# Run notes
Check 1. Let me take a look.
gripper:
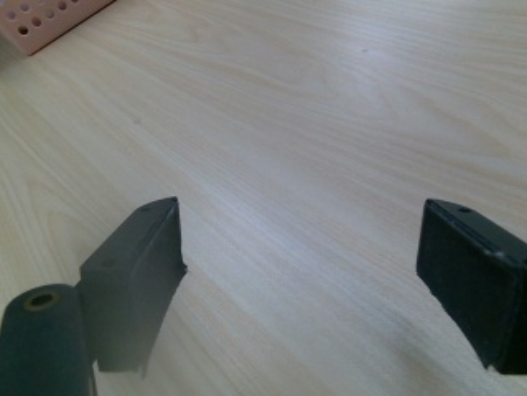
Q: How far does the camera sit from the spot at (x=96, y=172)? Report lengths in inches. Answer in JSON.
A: {"result_in": 9.2}
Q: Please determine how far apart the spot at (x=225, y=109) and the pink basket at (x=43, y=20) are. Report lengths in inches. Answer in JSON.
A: {"result_in": 10.2}
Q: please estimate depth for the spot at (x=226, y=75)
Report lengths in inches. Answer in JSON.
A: {"result_in": 10.2}
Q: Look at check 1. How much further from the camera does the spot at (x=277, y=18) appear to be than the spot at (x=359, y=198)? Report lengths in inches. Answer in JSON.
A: {"result_in": 4.5}
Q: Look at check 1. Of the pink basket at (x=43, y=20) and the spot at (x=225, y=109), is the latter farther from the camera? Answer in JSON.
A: {"result": false}
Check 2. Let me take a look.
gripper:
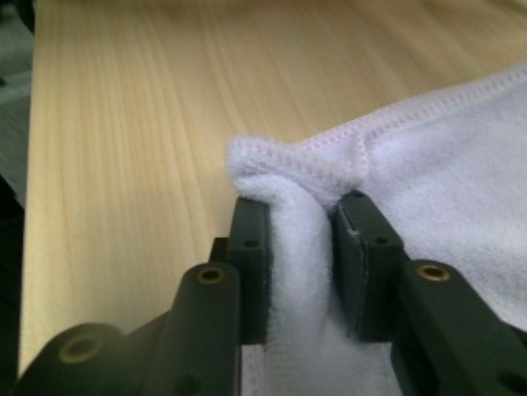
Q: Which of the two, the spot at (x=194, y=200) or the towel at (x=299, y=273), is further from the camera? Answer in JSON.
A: {"result": "spot at (x=194, y=200)"}
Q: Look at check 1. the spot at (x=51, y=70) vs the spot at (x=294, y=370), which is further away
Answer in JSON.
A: {"result": "spot at (x=51, y=70)"}
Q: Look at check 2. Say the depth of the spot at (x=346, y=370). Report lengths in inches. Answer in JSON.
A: {"result_in": 3.1}
